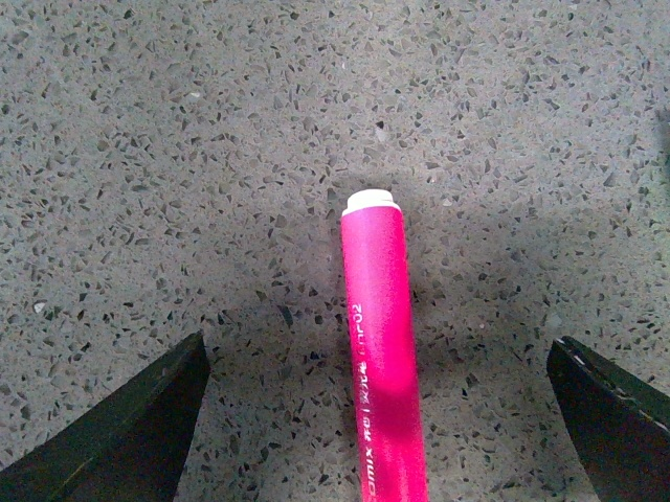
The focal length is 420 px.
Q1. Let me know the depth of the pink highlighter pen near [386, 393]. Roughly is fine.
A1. 92 mm.

